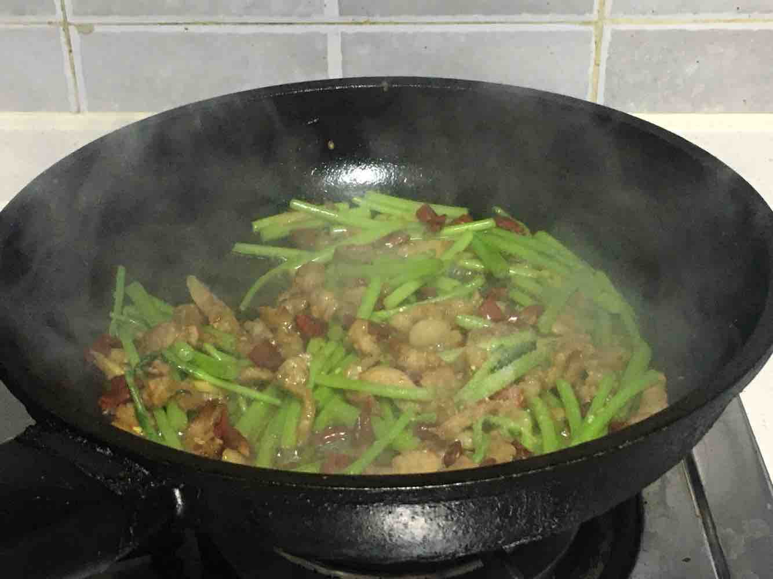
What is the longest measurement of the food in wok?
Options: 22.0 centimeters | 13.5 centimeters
22.0 centimeters
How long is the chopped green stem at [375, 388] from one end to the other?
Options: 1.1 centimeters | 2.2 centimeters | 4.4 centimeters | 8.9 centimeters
4.4 centimeters
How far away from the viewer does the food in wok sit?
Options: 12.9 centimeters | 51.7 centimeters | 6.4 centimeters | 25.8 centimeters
51.7 centimeters
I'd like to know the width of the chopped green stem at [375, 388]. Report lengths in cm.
0.5 centimeters.
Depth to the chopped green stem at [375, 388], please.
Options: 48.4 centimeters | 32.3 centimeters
48.4 centimeters
